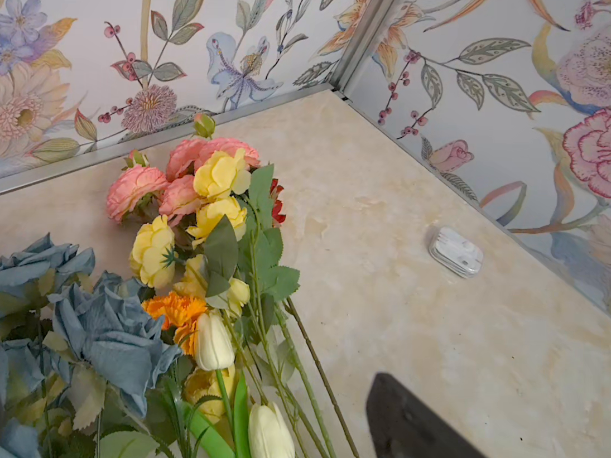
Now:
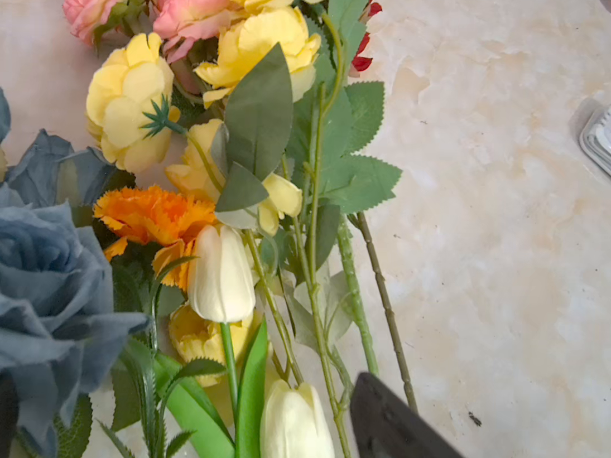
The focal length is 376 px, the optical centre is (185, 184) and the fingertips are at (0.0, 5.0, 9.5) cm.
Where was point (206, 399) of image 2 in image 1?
[213, 422]
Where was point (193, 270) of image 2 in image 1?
[197, 339]
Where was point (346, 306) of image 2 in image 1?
[289, 358]
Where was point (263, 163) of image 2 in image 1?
[226, 271]
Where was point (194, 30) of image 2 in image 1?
[181, 210]
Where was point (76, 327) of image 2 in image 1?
[155, 337]
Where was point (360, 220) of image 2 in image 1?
[291, 308]
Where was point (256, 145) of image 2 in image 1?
[222, 264]
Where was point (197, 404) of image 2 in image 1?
[208, 424]
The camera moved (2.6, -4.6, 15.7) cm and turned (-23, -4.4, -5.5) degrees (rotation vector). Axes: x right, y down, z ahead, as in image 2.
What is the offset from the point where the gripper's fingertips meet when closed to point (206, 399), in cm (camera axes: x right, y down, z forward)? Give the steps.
Same point in image 1: (213, 422)
Lens distortion: small
Corrected for the turn = (213, 422) rotated by (23, 4.4, 5.5) degrees = (223, 249)
Shift in y = 249 - 399 = -150 px
Pixels from centre = 249 - 184 = 65 px
Depth = (focal length * move down - pixels from centre * move ahead) / shift = (376 * (-4.6) - 65 * 15.7) / (-150) = (-1729.6 - 1020.5) / (-150) = -2750.1 / (-150) = 18.3 cm
Right of the camera ~ 1.0 cm
Down from the camera ~ 9.8 cm
Offset = (right, down, depth) - fingertips = (1.0, 9.8, 18.3) - (0.0, 5.0, 9.5) = (1.0, 4.8, 8.8) cm
If I closed now, would that point be between the fingertips? no
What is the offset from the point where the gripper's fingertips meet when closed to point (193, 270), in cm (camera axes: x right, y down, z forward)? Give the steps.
Same point in image 1: (197, 339)
Lens distortion: small, but non-square pixels can throw off triangulation
Estimated depth ~ 17.5 cm
Right of the camera ~ 0.4 cm
Down from the camera ~ 3.7 cm
Offset = (right, down, depth) - fingertips = (0.4, 3.7, 17.5) - (0.0, 5.0, 9.5) = (0.4, -1.3, 8.0) cm
If I closed now, would that point be between the fingertips? no
